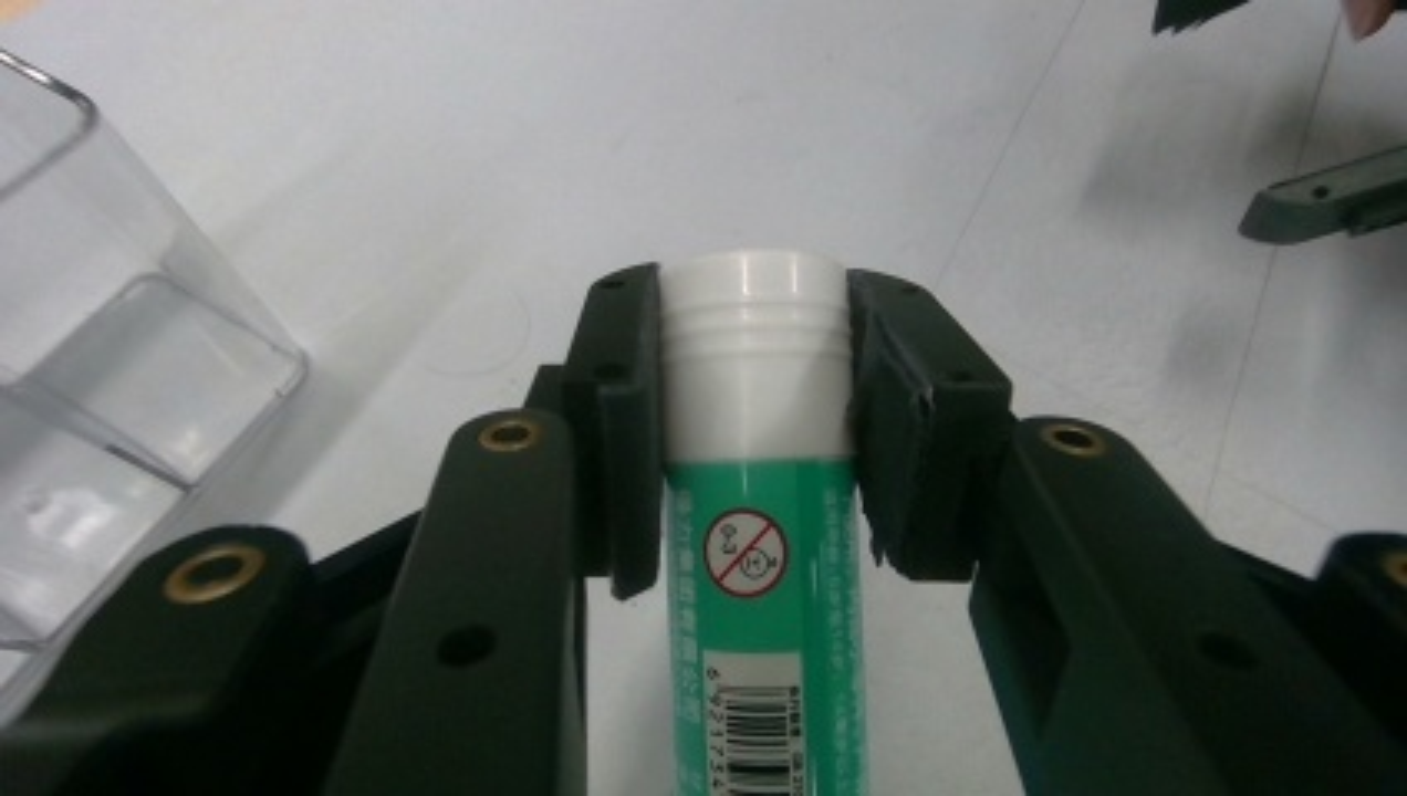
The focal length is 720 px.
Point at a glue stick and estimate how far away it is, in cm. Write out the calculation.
Pixel: (754, 323)
Endpoints: (669, 528), (855, 521)
Size in pixels = √((855 − 669)² + (528 − 521)²) = 186 px
True size ≈ 2.2 cm
Depth = focal length × true size ÷ size in pixels = 720 × 2.2 ÷ 186 = 8.5 cm
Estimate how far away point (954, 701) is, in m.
0.169
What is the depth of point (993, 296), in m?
0.220
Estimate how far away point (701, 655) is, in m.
0.081
